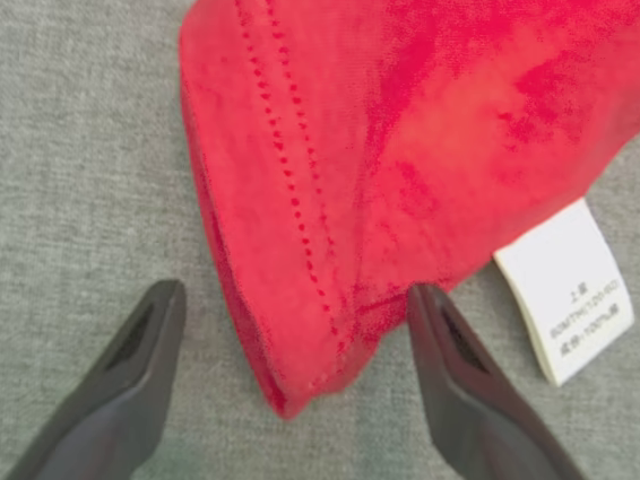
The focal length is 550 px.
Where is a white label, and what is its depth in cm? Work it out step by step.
Location: (567, 288)
Endpoints: (537, 227), (597, 356)
Size in the image = √((597 - 537)² + (356 - 227)²) = 142 px
Real size ≈ 3.1 cm
Distance = focal length · real size / size in the image = 550 · 3.1 / 142 = 12.0 cm
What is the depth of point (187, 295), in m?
0.109
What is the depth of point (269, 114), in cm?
9.7
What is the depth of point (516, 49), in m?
0.123
